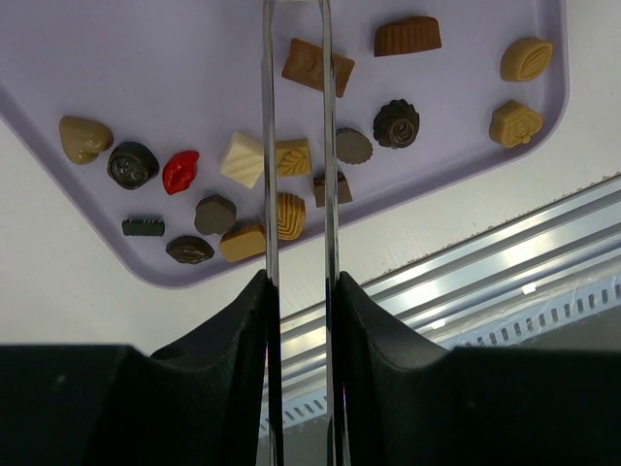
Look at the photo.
Next: point <512, 32> or point <33, 282>, which is closer to the camera?
(A) point <512, 32>
(B) point <33, 282>
A
Tell me if point <555, 292> is nearer to the camera than 80 cm.
(A) Yes
(B) No
A
camera to point <53, 95> distance pls
(A) 33.7 cm
(B) 80.6 cm
(C) 21.8 cm
(D) 52.1 cm
C
